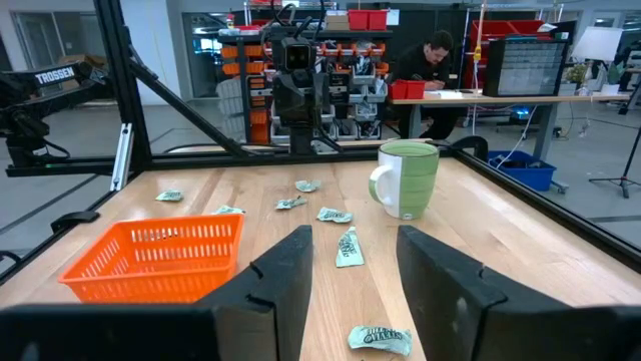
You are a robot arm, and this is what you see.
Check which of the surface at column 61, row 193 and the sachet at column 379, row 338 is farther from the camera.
the surface at column 61, row 193

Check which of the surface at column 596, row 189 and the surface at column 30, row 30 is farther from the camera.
the surface at column 30, row 30

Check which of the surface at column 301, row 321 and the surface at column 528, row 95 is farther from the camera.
the surface at column 528, row 95

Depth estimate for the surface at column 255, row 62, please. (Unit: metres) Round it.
2.4 m

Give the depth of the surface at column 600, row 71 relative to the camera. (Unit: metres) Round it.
2.3 m

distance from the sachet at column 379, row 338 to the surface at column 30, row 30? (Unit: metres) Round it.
6.3 m

